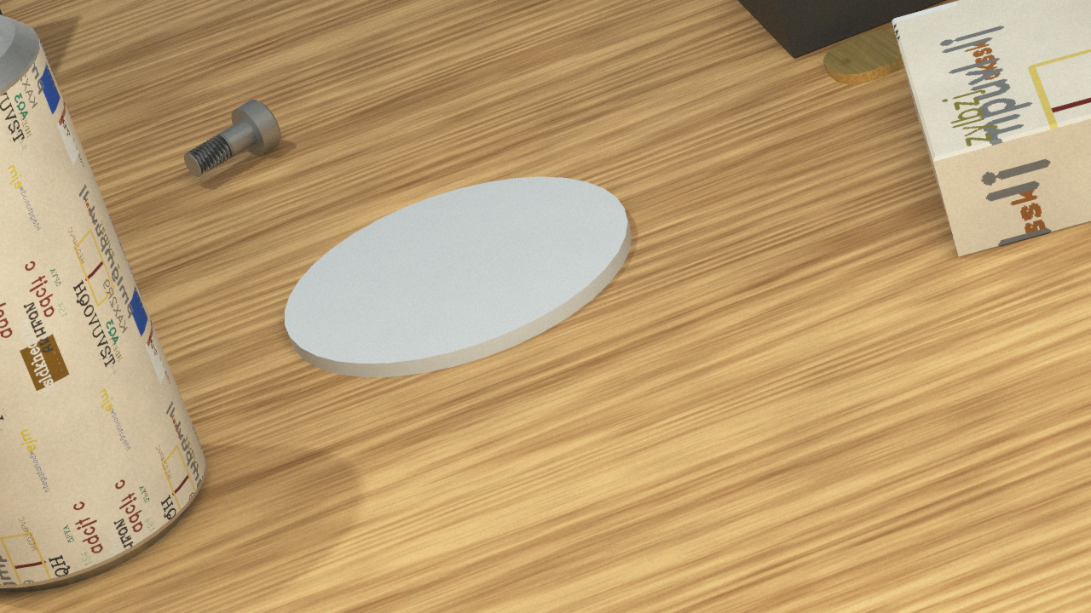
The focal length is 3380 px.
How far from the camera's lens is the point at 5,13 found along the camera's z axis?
113.9cm

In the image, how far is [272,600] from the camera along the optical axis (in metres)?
0.750

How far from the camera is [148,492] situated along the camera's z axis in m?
0.780

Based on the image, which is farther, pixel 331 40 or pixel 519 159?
pixel 331 40

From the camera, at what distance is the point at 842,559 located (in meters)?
0.698

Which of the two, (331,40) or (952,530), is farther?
(331,40)

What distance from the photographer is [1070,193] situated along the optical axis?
78.8 cm

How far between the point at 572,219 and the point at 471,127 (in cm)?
8.8

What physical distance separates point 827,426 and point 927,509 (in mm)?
47

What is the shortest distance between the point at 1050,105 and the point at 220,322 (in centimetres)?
22.8

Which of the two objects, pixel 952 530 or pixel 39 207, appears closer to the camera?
pixel 952 530

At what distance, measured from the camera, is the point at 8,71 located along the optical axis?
74.1 cm

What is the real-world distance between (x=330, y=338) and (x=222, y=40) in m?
0.236

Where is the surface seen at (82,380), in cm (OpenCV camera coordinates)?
(-10.4, 1.7, 76.2)

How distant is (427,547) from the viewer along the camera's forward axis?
751mm

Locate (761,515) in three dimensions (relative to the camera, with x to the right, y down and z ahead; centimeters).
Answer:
(4.6, 4.5, 72.2)

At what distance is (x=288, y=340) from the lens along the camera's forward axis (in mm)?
861
